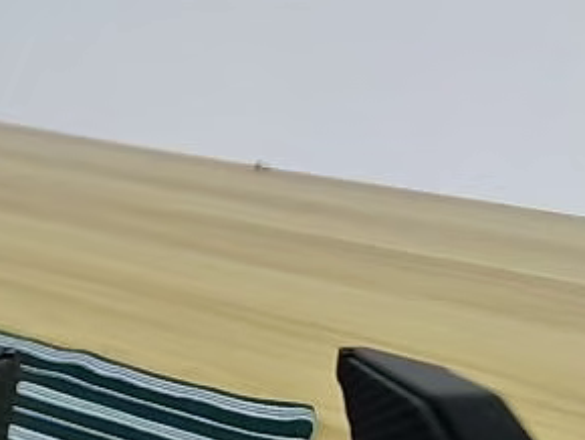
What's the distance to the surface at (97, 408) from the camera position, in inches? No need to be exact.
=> Approximately 12 in.
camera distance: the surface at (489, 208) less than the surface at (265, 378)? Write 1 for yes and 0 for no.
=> 0
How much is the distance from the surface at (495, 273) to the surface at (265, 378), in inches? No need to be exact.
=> Approximately 11 in.
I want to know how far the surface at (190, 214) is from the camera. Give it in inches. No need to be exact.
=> Approximately 24 in.
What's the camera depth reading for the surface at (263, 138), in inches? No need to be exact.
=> Approximately 31 in.
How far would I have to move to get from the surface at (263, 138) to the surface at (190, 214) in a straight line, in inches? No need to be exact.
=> Approximately 8 in.
